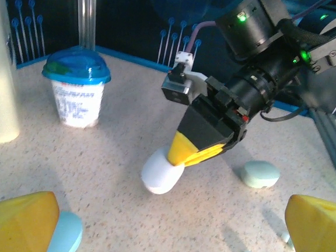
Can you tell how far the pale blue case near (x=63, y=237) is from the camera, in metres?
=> Around 0.214 m.
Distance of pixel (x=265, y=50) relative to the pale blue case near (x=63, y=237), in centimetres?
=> Around 30.6 cm.
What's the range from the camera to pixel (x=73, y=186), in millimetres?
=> Around 291 mm.
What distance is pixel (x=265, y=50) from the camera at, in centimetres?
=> Around 28.3 cm.
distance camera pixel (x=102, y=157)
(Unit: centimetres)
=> Around 34.2 cm.
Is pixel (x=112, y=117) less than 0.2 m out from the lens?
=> No.
